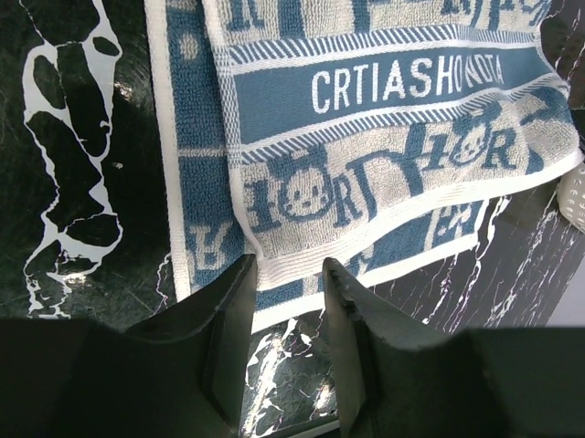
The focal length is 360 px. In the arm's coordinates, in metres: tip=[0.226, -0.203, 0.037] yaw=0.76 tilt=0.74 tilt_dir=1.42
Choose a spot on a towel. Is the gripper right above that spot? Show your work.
Towel: pixel (375, 113)
Where the gripper would land: (268, 252)
Offset right in the image: about 0.062 m
Offset up in the image: about 0.056 m
Image right, in the arm's axes = (cos(yaw), sin(yaw)) = (cos(0.76), sin(0.76)) = (0.725, 0.689)
Image up, in the arm's axes = (-sin(yaw), cos(yaw)) = (-0.689, 0.725)
Move = offset right * image right + offset up * image up = 0.062 * (0.725, 0.689) + 0.056 * (-0.689, 0.725) = (0.006, 0.083) m
New position = tip + move = (0.226, -0.203) + (0.006, 0.083) = (0.232, -0.120) m
Length of the move = sqrt(0.006^2 + 0.083^2) = 0.083 m
Lined up (within 0.02 m)? 0.083 >= 0.02, so no
